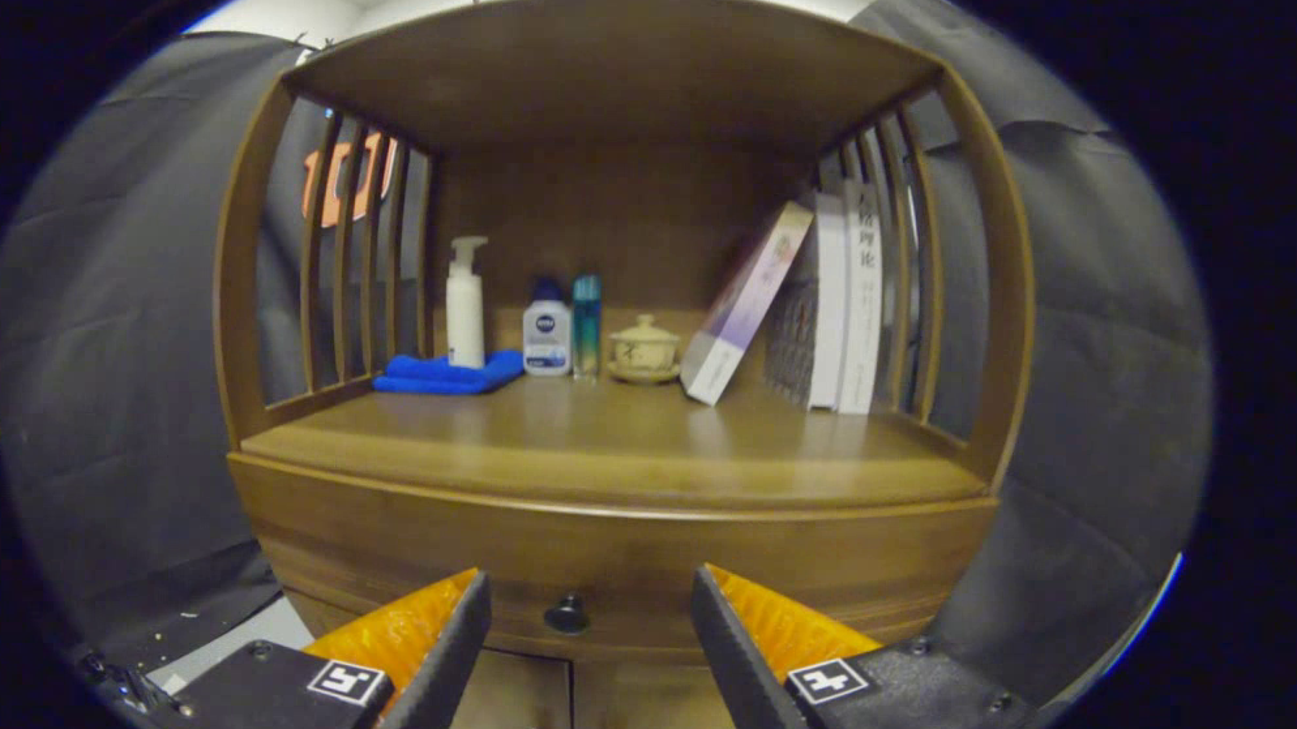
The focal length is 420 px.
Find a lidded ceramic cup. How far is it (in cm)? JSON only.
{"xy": [645, 348], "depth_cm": 45.3}
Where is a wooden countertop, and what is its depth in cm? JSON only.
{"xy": [613, 441], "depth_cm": 28.6}
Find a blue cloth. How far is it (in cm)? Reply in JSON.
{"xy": [445, 374], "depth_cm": 42.4}
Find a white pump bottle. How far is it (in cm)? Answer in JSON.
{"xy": [465, 304], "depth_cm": 47.6}
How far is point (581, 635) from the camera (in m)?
0.216
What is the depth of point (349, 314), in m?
0.398
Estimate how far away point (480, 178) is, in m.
0.499
